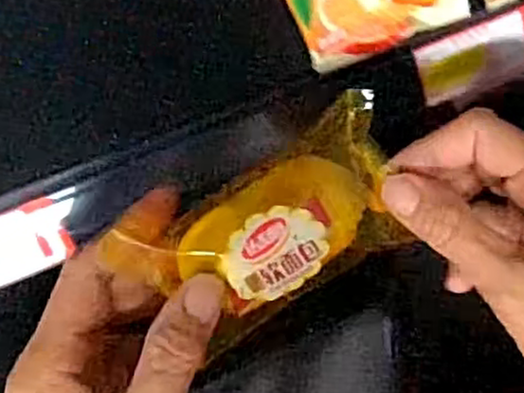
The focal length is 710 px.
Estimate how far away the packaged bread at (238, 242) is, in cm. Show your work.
Edge pixels: (104, 256), (373, 110)
True size ≈ 12.2 cm
Size in pixels = √((373 - 104)² + (256 - 110)²) = 306 px
Depth = focal length × true size / size in pixels = 710 × 12.2 / 306 = 28.3 cm
